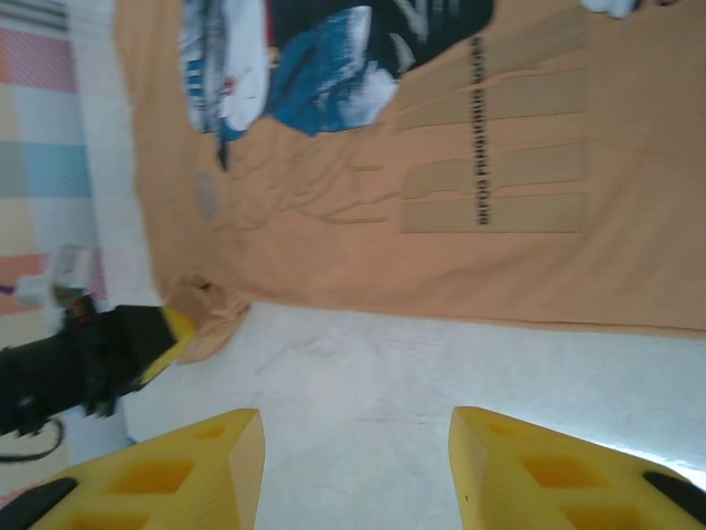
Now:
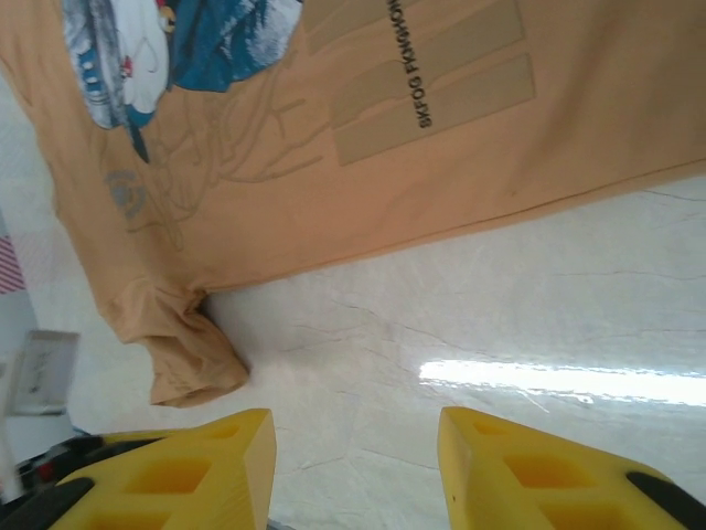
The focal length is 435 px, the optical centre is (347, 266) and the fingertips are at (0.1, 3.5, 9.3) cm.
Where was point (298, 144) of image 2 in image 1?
[367, 201]
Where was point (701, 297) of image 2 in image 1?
out of view
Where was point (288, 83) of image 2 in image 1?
[370, 148]
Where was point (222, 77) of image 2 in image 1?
[311, 124]
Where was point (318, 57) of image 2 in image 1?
[401, 136]
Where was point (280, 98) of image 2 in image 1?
[360, 159]
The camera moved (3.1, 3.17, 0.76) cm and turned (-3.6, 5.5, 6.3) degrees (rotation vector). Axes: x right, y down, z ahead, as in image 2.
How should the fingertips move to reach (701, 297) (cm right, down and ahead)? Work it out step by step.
Same point in image 1: out of view, so can't triangulate
Depth ≈ 14.6 cm
Right of the camera = (x - centre x) * depth / focal length = (701 - 347) * 14.6 / 435 = 11.9 cm
Down from the camera = (y - centre y) * depth / focal length = (297 - 266) * 14.6 / 435 = 1.0 cm
From the fingertips = (right, down, depth) - fingertips = (11.9, 1.0, 14.6) - (0.1, 3.5, 9.3) = (11.8, -2.5, 5.3) cm
Between the fingers? no
